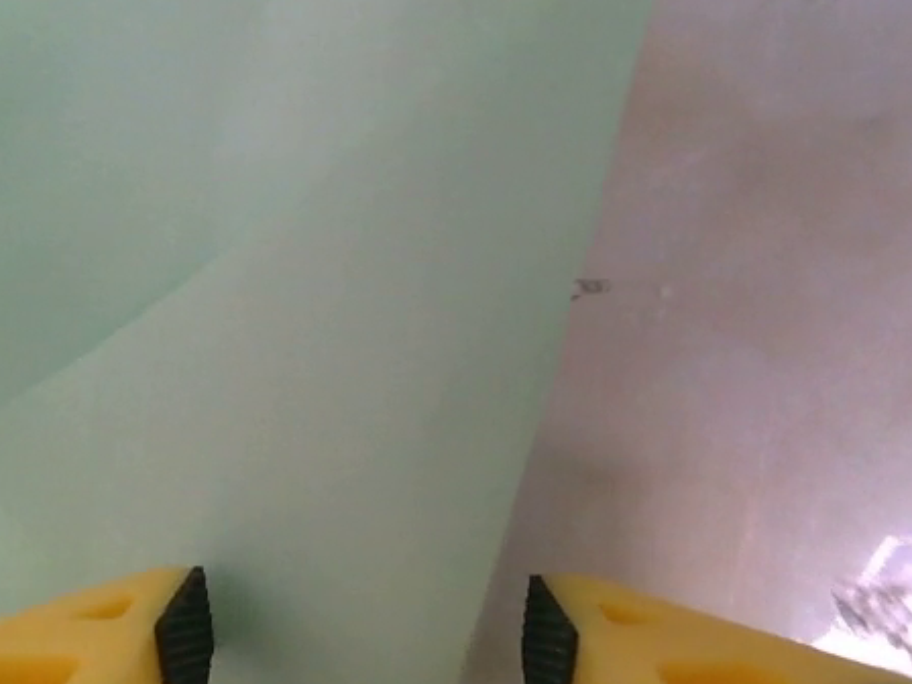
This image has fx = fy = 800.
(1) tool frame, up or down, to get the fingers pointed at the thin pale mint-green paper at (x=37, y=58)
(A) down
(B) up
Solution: (B)
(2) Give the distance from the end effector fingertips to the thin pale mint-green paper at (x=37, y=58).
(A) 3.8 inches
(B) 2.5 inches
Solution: (A)
